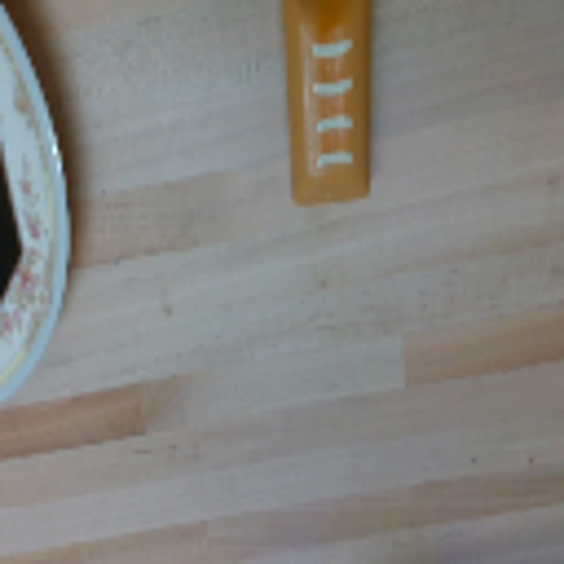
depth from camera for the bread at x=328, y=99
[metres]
0.307 m.
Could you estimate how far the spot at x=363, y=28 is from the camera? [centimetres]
29.8 cm.
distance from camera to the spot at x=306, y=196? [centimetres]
32.4 cm.
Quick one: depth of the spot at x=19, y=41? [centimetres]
29.9 cm.
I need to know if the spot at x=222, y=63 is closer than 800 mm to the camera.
Yes.
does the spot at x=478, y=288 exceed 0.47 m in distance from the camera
No.
